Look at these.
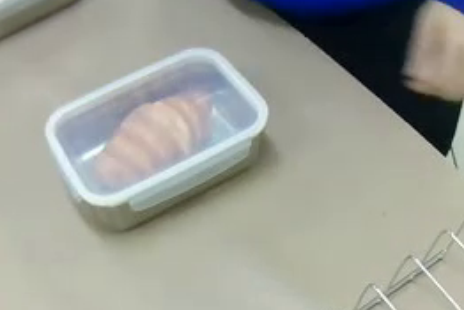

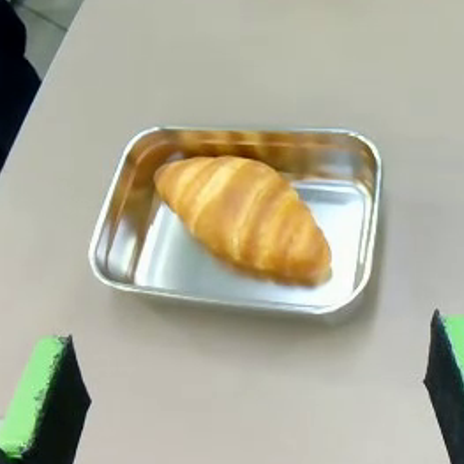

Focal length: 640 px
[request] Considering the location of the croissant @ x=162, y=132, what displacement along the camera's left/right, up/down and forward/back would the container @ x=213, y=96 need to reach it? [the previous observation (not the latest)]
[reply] left by 2.0 inches; down by 1.7 inches; back by 1.5 inches
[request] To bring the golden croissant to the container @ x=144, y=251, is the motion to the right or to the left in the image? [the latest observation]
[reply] left
